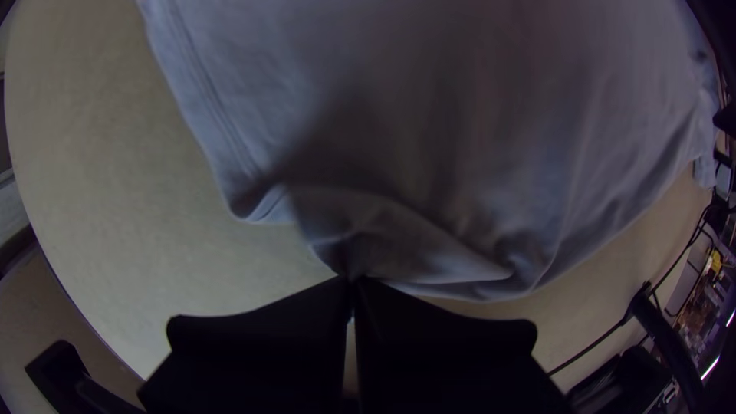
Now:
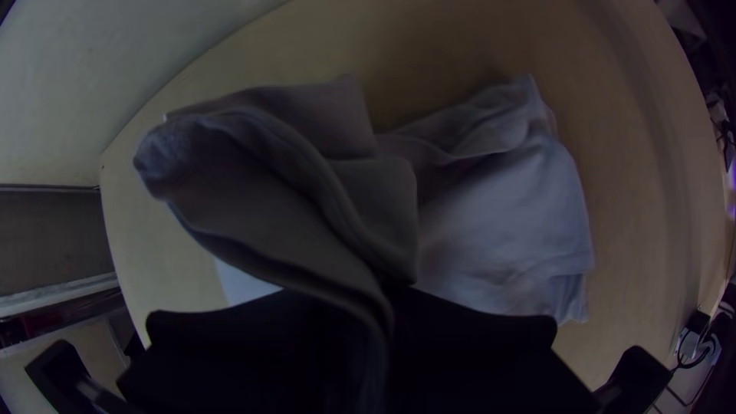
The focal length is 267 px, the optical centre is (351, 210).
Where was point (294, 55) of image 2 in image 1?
out of view
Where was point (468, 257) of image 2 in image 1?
out of view
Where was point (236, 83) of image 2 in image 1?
out of view
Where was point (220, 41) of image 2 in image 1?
out of view
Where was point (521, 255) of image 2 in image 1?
out of view
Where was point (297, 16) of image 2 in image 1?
out of view
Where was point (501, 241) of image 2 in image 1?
out of view
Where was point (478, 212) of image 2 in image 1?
out of view
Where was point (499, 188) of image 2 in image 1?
out of view
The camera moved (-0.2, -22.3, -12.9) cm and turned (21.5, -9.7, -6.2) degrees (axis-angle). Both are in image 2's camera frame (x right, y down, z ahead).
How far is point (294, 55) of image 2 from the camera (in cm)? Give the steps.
Same point in image 1: out of view, so can't triangulate
Estimated depth ≈ 24.3 cm
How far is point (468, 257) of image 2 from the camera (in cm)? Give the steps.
Same point in image 1: out of view, so can't triangulate
Estimated depth ≈ 18.7 cm
